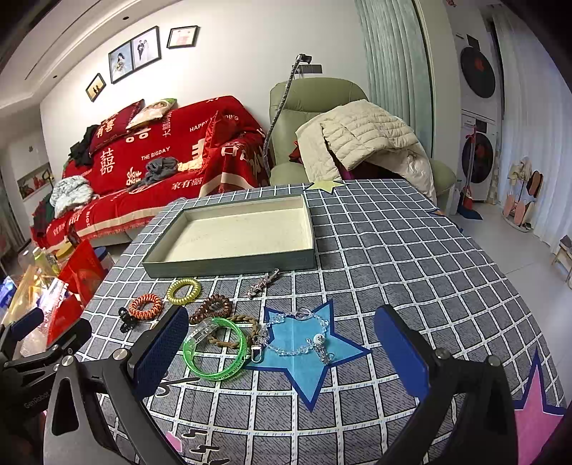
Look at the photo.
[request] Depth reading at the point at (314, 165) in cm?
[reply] From the lens, the point at (314, 165) is about 83.8 cm away.
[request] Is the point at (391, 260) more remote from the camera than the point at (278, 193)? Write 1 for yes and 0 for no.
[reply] 0
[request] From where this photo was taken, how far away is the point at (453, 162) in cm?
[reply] The point at (453, 162) lies at roughly 110.8 cm from the camera.
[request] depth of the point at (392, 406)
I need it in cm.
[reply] From where the picture was taken, the point at (392, 406) is about 14.4 cm away.
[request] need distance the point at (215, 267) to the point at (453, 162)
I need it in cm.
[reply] In the real scene, the point at (215, 267) and the point at (453, 162) are separated by 164.7 cm, point to point.
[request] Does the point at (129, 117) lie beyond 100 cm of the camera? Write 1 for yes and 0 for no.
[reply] 1
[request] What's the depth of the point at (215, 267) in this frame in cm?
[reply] The point at (215, 267) sits 32.6 cm from the camera.
